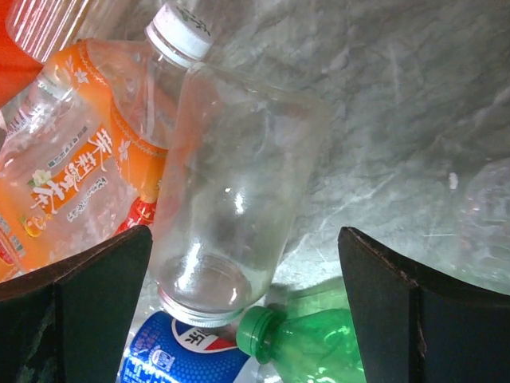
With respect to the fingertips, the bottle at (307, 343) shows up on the right side of the frame.
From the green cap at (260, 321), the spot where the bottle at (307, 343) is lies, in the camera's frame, 25 mm to the right, 2 mm down and 26 mm back.
